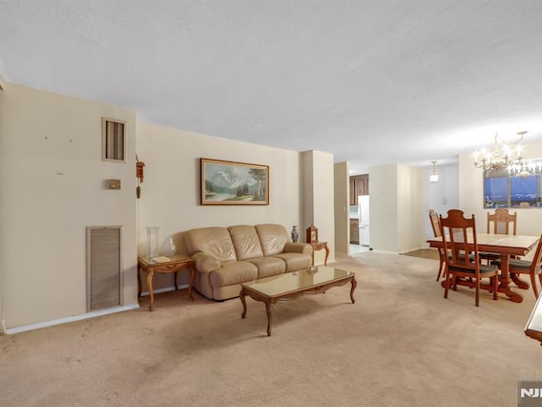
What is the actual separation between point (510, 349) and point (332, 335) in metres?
1.49

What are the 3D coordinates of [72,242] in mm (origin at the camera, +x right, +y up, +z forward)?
(-2188, -424, 2990)

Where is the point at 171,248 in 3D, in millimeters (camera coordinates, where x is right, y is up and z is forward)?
(-1393, -633, 3790)

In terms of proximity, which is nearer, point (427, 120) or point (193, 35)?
point (193, 35)

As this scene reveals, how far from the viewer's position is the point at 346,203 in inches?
277

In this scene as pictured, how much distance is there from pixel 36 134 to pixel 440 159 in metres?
7.66

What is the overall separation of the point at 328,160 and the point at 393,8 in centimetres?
440

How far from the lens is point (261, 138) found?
472 centimetres

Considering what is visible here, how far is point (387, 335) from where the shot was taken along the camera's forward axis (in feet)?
8.41

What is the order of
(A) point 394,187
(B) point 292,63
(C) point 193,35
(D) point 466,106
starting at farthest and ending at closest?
(A) point 394,187 > (D) point 466,106 > (B) point 292,63 > (C) point 193,35

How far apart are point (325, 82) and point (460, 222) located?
2.38 m

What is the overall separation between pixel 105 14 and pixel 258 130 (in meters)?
2.68

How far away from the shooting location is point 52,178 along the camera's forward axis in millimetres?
2899

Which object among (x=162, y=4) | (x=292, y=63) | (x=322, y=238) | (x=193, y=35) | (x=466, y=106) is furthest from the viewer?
(x=322, y=238)

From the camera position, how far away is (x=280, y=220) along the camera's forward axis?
550 centimetres

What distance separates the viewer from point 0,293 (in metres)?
2.65

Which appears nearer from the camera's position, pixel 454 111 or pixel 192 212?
pixel 454 111

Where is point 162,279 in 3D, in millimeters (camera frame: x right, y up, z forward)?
(-1601, -1121, 4011)

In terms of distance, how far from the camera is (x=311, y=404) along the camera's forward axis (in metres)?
1.69

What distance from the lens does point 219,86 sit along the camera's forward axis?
2.77 meters

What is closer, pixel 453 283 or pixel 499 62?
pixel 499 62

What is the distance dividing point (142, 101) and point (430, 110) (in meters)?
3.49

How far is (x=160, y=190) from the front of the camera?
404 cm
